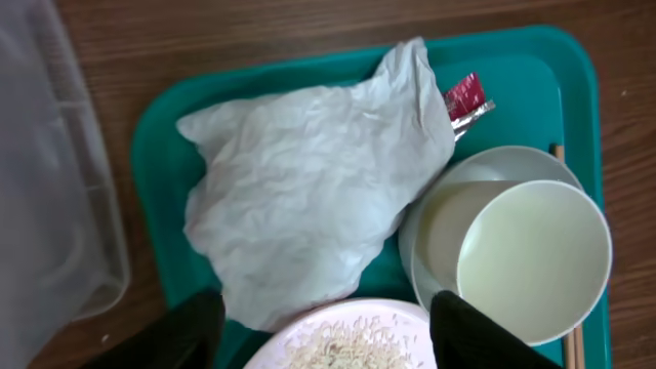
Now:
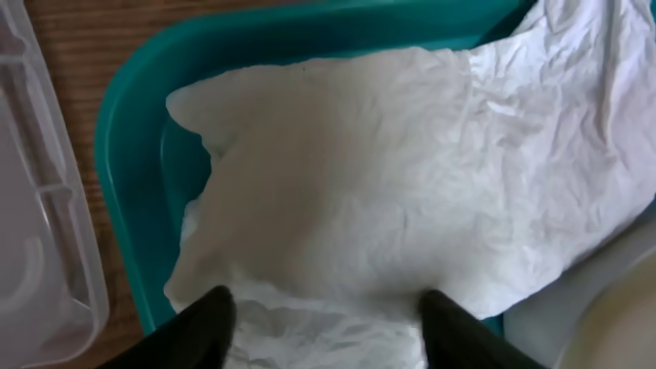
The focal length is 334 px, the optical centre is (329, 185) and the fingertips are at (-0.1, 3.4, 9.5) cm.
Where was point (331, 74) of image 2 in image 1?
[275, 102]
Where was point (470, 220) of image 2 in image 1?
[357, 172]
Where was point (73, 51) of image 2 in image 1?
[108, 97]
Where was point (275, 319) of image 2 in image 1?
[254, 247]
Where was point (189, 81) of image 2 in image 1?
[190, 111]
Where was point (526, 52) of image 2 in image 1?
[380, 87]
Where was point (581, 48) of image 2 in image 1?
[406, 83]
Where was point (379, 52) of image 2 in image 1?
[301, 89]
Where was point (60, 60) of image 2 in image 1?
[101, 103]
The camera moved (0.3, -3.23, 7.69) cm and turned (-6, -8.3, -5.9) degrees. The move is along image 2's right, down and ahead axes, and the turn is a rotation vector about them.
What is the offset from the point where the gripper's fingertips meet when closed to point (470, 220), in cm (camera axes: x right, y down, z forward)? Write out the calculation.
Match in image 1: (357, 172)
Lens distortion: small
Corrected for the turn = (357, 172) rotated by (6, 8.3, 5.9) degrees = (410, 142)
Parallax in y = 142 - 220 = -78 px
Pixels from centre = 142 - 185 = -43 px
Depth = (focal length · move down - pixels from centre · move ahead) / parallax = (334 · (-3.23) - (-43) · 7.69) / (-78) = (-1078.82 - (-330.67)) / (-78) = -748.15 / (-78) = 9.6 cm
Right of the camera = (x - centre x) · depth / focal length = (470 - 329) · 9.6 / 334 = 4.1 cm
Down from the camera = (y - centre y) · depth / focal length = (220 - 185) · 9.6 / 334 = 1.0 cm
From the fingertips = (right, down, depth) - fingertips = (4.1, 1.0, 9.6) - (-0.1, 3.4, 9.5) = (4.2, -2.4, 0.1) cm
If I closed now, would that point be between the fingertips? no
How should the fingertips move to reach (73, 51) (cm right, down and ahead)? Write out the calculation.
Match in image 1: (108, 97)
Lens distortion: small
Corrected for the turn = (108, 97) rotated by (6, 8.3, 5.9) degrees = (177, 48)
Parallax in x = 177 - 73 = 104 px
Pixels from centre = 177 - 329 = -152 px
Depth = (focal length · move right - pixels from centre · move ahead) / parallax = (334 · 0.3 - (-152) · 7.69) / 104 = (100.2 - (-1168.88)) / 104 = 1269.08 / 104 = 12.2 cm
Right of the camera = (x - centre x) · depth / focal length = (73 - 329) · 12.2 / 334 = -9.4 cm
Down from the camera = (y - centre y) · depth / focal length = (51 - 185) · 12.2 / 334 = -4.9 cm
From the fingertips = (right, down, depth) - fingertips = (-9.4, -4.9, 12.2) - (-0.1, 3.4, 9.5) = (-9.3, -8.3, 2.7) cm
If I closed now, would that point be between the fingertips? no
